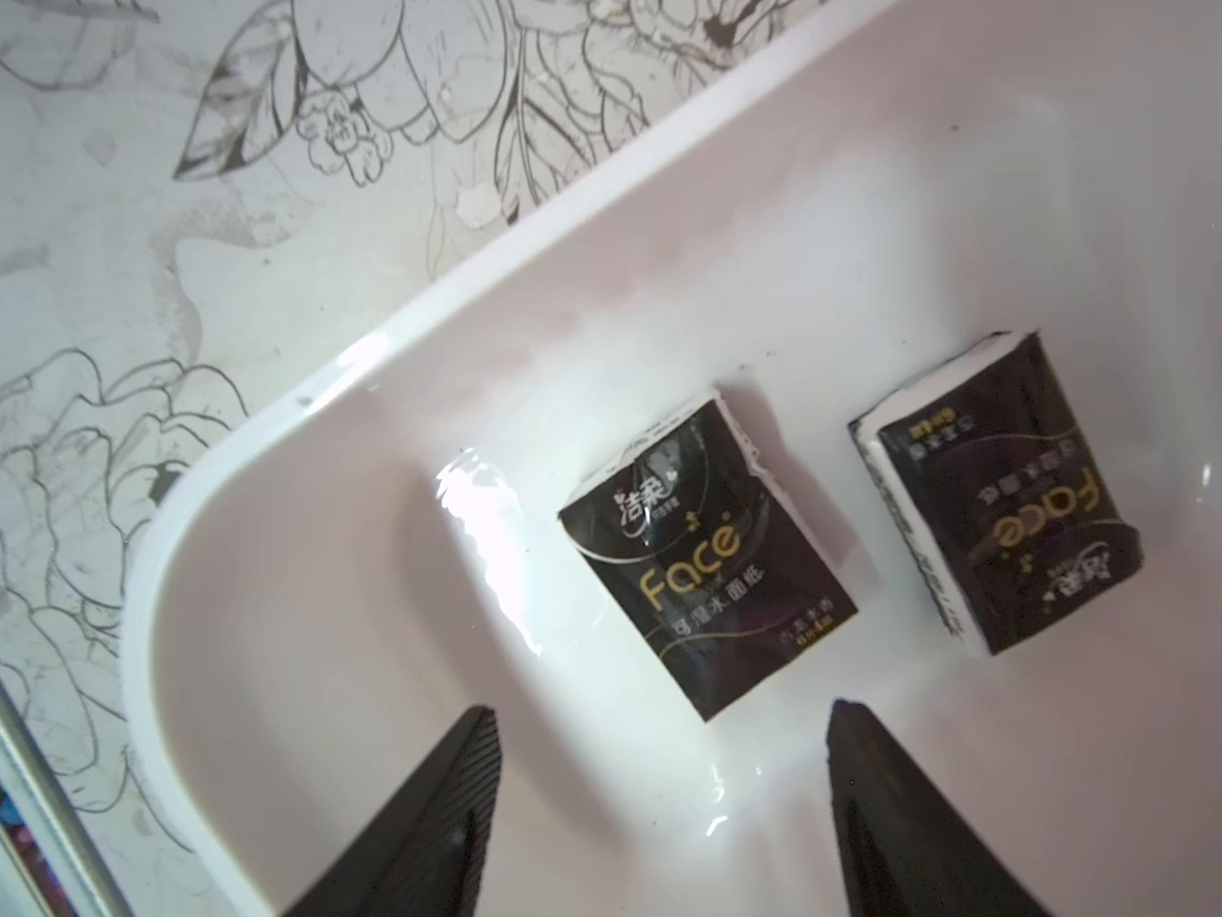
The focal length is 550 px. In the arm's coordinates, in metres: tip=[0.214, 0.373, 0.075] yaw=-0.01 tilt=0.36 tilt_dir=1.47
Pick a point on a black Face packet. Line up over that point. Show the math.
Black Face packet: at (682, 524)
Spot straight below the gripper: (665, 630)
Gap right in the picture ≈ 0.004 m
Gap up in the picture ≈ 0.024 m
Picture right, in the arm's axes = (cos(yaw), sin(yaw)) = (cos(-0.01), sin(-0.01)) = (1.000, -0.010)
Picture up, in the arm's axes = (-sin(yaw), cos(yaw)) = (0.010, 1.000)
Move = gap right · picture right + gap up · picture up = 0.004 · (1.000, -0.010) + 0.024 · (0.010, 1.000) = (0.004, 0.024) m
Target = tip + move = (0.214, 0.373) + (0.004, 0.024) = (0.218, 0.397) m
Distance to move = √(0.004² + 0.024²) = 0.024 m
Already lined up (within 0.02 m)? 0.024 ≥ 0.02, so no
